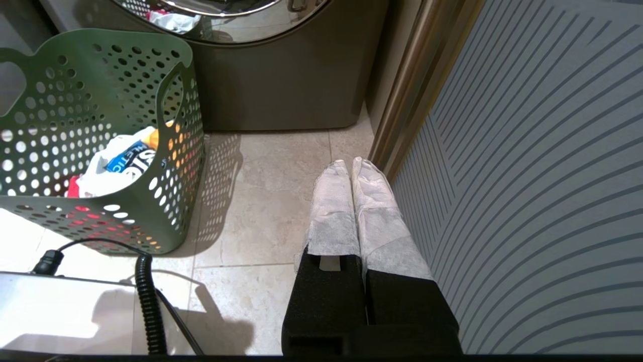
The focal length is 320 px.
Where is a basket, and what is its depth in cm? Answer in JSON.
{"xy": [101, 126], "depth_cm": 75.5}
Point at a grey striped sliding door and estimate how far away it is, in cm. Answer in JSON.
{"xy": [527, 175], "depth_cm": 24.0}
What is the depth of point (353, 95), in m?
0.843
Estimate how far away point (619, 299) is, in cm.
17.8
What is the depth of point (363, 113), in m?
0.995
